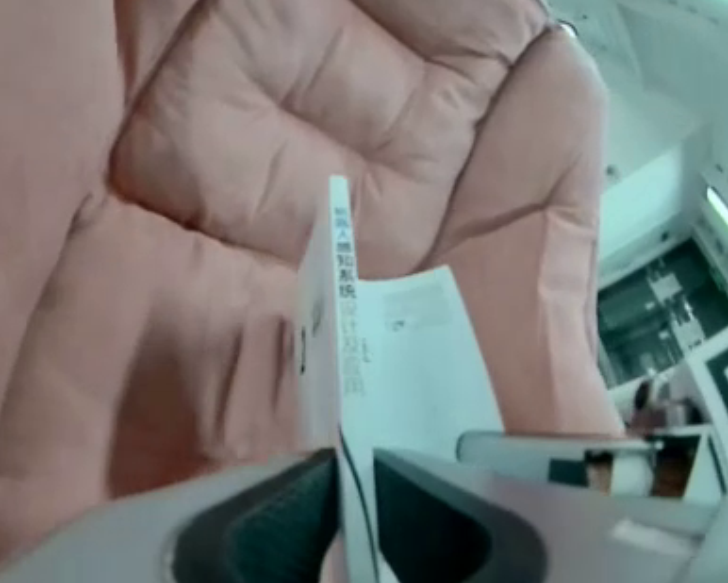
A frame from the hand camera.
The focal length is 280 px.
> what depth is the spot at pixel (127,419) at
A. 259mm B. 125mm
B.
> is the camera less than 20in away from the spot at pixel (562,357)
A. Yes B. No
A.
